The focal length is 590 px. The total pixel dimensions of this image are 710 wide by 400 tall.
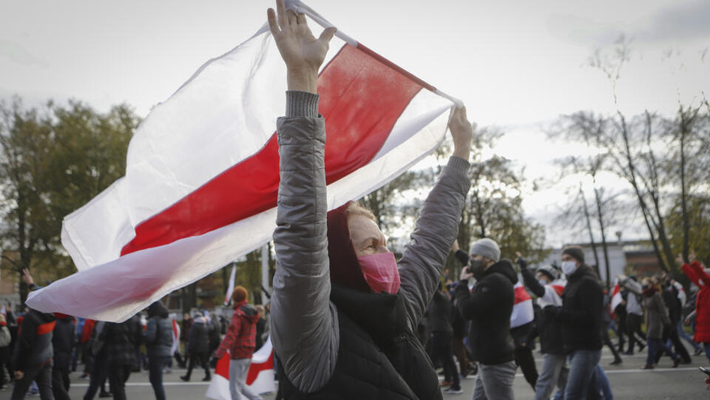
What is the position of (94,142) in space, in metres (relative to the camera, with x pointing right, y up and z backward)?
(-13.49, 2.97, -30.31)

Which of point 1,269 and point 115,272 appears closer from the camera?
point 115,272

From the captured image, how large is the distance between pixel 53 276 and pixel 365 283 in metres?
35.8

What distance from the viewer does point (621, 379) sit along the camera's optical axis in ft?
36.8

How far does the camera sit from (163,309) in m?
10.5

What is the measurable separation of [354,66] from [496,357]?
3.75 metres

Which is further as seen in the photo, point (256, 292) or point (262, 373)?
point (256, 292)

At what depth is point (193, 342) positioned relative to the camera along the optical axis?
50.2 ft

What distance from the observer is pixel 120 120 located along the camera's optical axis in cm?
3256

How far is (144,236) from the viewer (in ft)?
9.29

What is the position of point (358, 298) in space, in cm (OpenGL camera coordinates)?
(1, -33, -199)

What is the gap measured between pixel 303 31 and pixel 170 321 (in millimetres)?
9637

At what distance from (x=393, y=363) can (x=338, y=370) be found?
25 cm

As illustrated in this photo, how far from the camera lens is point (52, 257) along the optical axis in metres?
30.2

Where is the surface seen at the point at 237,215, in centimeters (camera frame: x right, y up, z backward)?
(-56, -7, -281)

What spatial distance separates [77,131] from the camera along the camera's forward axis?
99.4 feet

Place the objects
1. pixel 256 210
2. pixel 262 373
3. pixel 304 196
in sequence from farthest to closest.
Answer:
1. pixel 262 373
2. pixel 256 210
3. pixel 304 196

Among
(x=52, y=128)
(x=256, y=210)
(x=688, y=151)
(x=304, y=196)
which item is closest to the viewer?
(x=304, y=196)

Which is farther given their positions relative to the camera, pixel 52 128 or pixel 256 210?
pixel 52 128

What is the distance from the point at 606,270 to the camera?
123 ft

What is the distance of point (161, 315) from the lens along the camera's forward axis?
1042cm

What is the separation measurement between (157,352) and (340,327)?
8.71 m

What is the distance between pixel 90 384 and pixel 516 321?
23.2ft
